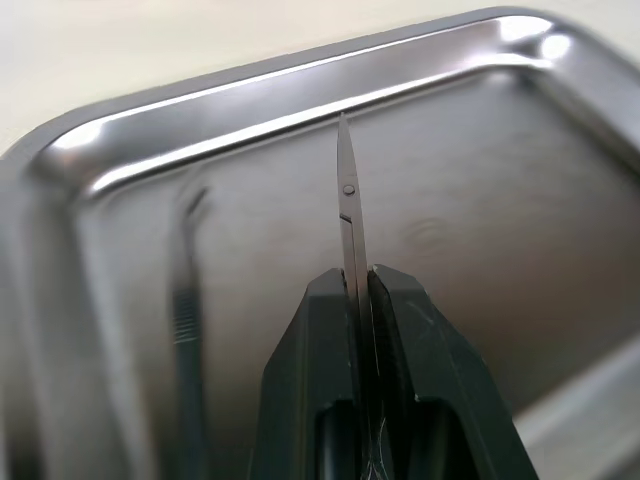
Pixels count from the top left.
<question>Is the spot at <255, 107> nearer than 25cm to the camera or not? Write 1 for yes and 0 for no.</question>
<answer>1</answer>
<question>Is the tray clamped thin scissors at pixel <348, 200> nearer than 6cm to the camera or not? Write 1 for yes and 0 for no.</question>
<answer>0</answer>
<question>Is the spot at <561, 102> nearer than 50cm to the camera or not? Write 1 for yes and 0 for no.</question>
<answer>1</answer>
